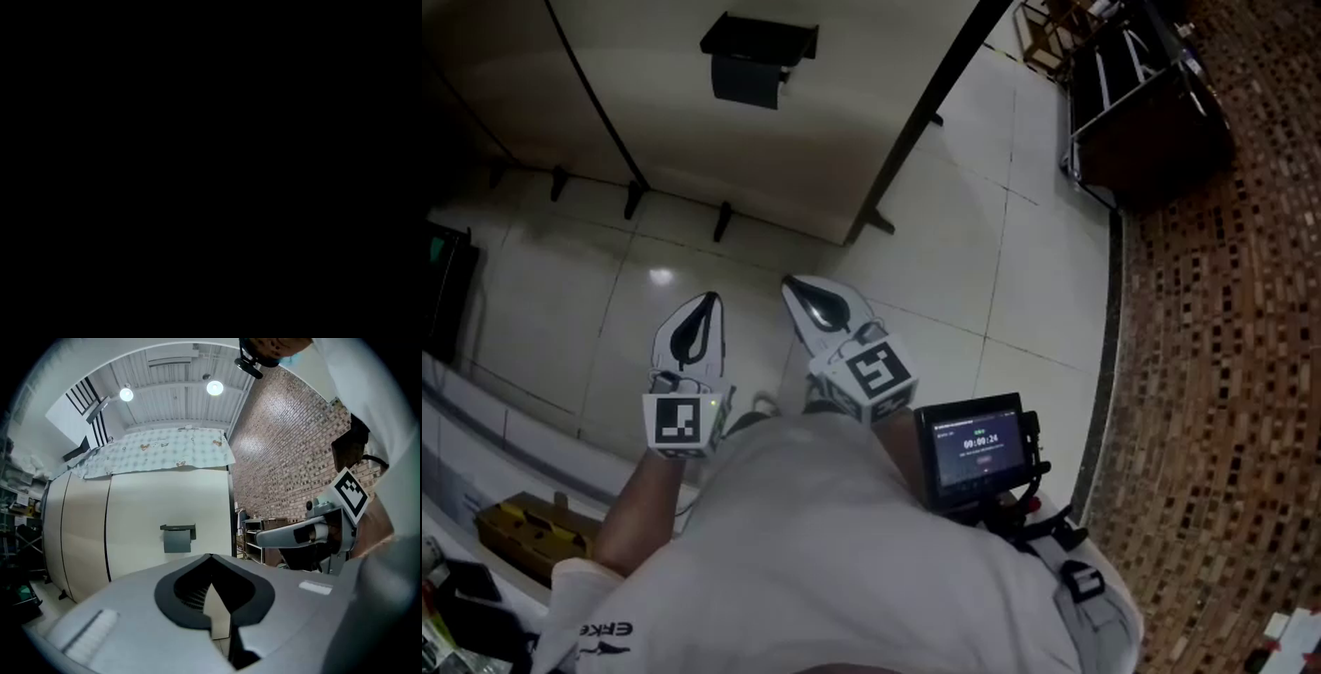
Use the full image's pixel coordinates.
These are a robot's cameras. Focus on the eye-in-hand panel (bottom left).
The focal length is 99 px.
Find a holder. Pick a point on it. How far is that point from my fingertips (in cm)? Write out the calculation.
Where the fingertips would meet: at (216, 550), depth: about 11.0 cm
Holder: at (176, 537), depth: about 45.0 cm
Forward = object depth - fingertip depth = 45.0 - 11.0 = 34.0 cm
Right of the fingertips: about -16.6 cm
Down from the fingertips: about 10.2 cm
Total distance = sqrt(forward^2 + right^2 + down^2) = sqrt(34.0^2 + (-16.6)^2 + 10.2^2) = 39.2 cm
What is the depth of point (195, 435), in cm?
69.2
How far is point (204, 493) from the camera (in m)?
0.621
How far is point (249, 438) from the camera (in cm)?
281.5
